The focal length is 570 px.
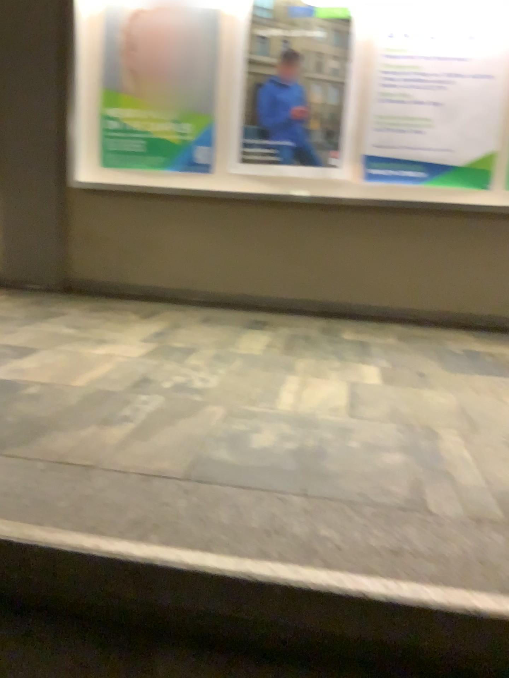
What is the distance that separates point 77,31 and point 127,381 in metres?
3.00

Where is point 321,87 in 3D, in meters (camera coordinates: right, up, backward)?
(0.45, 1.62, -3.77)

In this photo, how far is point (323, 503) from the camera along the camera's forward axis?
4.17 feet

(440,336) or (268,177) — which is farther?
(268,177)

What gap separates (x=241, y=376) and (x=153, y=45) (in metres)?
2.75

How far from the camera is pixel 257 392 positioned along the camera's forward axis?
2094 mm

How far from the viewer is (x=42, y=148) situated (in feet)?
13.5

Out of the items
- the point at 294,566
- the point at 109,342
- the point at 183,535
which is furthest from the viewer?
the point at 109,342

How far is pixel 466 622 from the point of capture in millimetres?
960

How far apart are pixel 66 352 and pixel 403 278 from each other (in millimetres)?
2394

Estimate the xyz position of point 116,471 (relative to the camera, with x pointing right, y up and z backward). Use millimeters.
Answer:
(-326, -334, -1358)

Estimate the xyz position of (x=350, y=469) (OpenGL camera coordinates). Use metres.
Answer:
(0.25, -0.36, -1.50)

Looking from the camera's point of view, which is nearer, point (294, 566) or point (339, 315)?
point (294, 566)

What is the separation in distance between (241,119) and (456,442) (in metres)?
2.91

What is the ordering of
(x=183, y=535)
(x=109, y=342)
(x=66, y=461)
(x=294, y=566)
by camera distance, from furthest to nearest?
(x=109, y=342)
(x=66, y=461)
(x=183, y=535)
(x=294, y=566)

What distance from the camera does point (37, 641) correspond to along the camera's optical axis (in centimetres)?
103

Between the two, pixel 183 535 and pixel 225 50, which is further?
pixel 225 50

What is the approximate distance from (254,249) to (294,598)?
10.7ft

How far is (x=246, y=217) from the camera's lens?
4055mm

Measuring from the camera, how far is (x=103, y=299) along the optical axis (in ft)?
13.3

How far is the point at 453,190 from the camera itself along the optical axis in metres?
3.66

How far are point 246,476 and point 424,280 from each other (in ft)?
9.24

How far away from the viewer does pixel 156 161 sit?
161 inches
